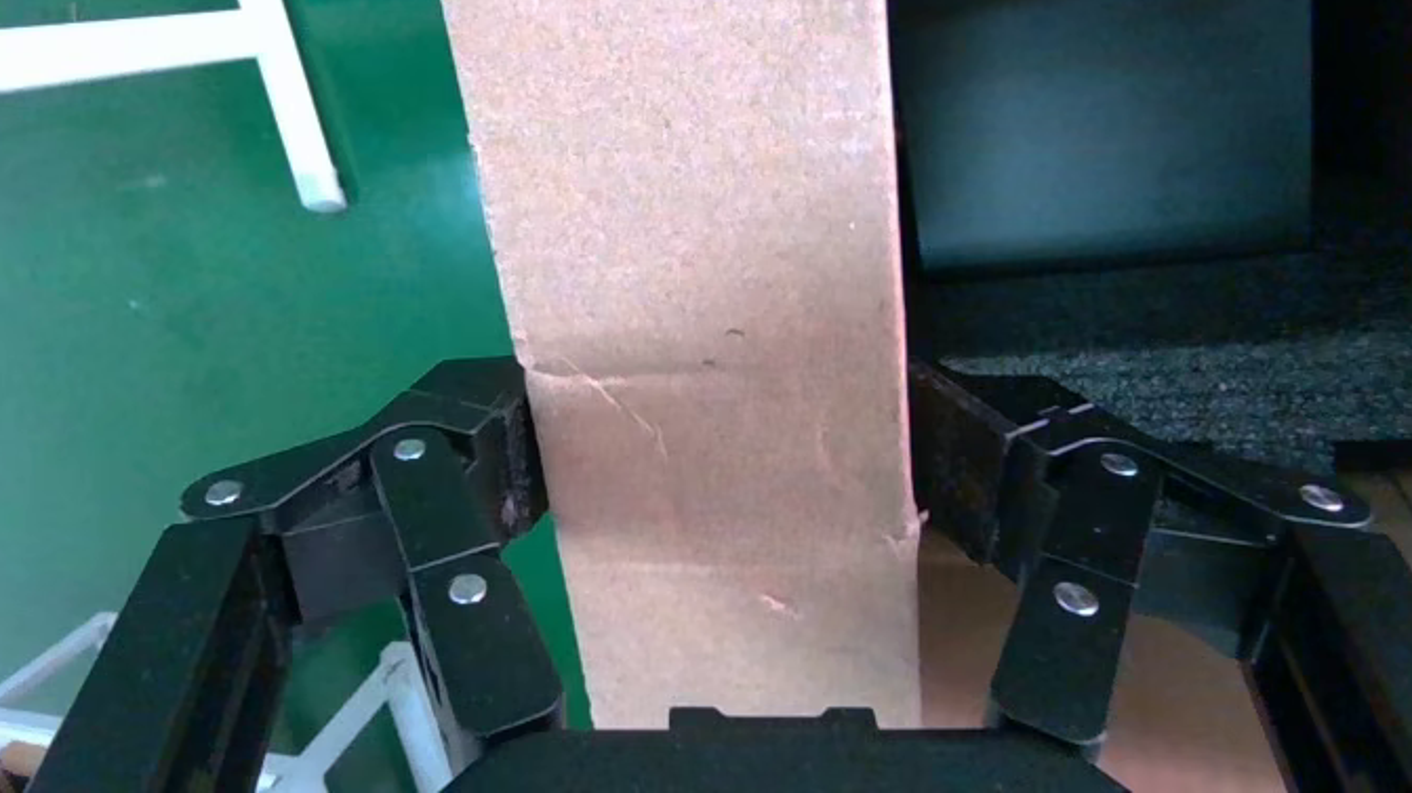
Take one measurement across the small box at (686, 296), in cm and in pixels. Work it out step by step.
Real size ≈ 5.6 cm
Opposite edges: (512, 333), (899, 251)
Size in the image = √((899 − 512)² + (333 − 251)²) = 396 px
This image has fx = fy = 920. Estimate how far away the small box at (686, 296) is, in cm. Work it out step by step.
Depth = focal length × real size / size in the image = 920 × 5.6 / 396 = 13.0 cm
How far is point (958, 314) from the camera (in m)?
0.409
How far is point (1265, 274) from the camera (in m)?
0.369
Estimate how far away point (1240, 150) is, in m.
0.381
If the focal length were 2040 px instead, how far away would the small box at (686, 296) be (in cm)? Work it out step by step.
Depth = focal length × real size / size in the image = 2040 × 5.6 / 396 = 28.8 cm
